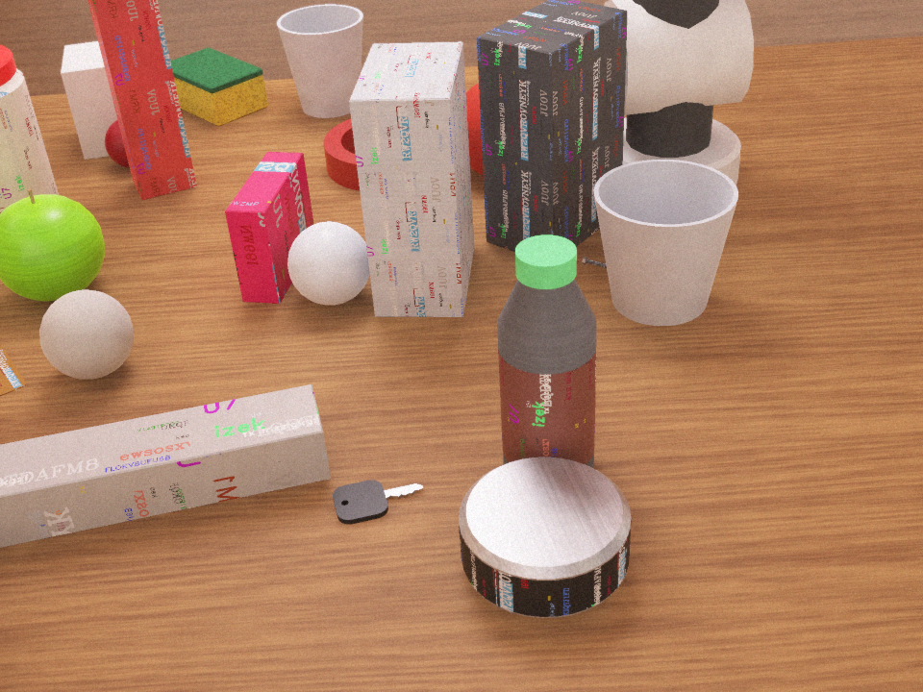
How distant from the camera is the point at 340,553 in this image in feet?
1.917

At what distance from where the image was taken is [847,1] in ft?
10.002

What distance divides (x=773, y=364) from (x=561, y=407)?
0.614ft

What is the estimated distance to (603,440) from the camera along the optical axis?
2.117ft

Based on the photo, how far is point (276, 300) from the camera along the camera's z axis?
779mm

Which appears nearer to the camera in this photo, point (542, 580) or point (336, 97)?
point (542, 580)

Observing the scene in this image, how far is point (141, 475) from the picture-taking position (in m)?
0.597

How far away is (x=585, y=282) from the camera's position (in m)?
0.783

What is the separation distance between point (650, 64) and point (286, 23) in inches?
14.95

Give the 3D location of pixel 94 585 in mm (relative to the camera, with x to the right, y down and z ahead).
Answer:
(-188, 123, 575)

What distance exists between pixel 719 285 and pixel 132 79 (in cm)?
47.0

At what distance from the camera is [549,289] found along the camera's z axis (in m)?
0.546

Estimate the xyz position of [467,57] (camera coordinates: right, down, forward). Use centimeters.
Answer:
(1.6, -73.8, 287.0)

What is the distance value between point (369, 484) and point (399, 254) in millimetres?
175

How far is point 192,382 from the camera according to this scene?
713mm

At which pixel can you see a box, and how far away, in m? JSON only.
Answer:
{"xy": [268, 225], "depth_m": 0.748}

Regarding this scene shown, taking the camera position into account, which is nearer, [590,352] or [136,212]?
[590,352]

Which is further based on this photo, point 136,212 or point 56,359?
point 136,212

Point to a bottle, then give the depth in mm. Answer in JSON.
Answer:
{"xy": [547, 357], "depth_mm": 555}
